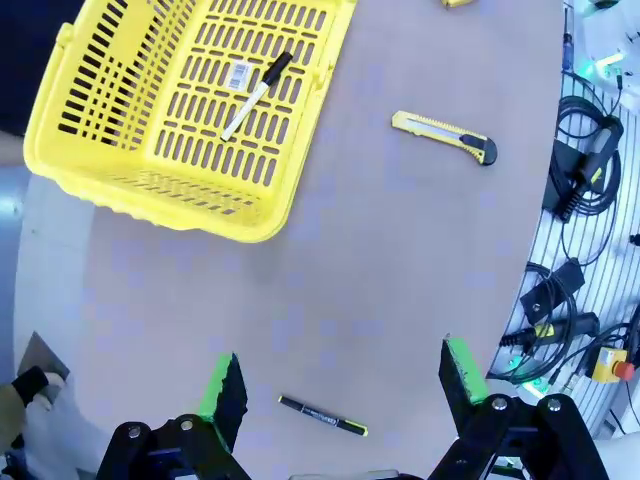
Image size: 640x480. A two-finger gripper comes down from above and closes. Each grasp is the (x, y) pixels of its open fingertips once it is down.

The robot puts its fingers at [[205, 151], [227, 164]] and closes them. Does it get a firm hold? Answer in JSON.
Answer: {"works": false, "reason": "misses"}

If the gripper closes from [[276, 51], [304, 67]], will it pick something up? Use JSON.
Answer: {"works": false, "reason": "off_balance"}

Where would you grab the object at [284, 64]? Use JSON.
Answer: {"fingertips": [[247, 91], [268, 104]]}

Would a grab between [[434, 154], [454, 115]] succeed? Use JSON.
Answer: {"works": true}

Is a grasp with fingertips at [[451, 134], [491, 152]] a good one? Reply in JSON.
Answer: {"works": false, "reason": "too_narrow"}

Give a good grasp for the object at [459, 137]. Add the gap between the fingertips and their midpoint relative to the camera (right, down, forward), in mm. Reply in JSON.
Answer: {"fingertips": [[442, 151], [451, 119]], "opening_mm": 46, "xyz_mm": [164, -136, 425]}

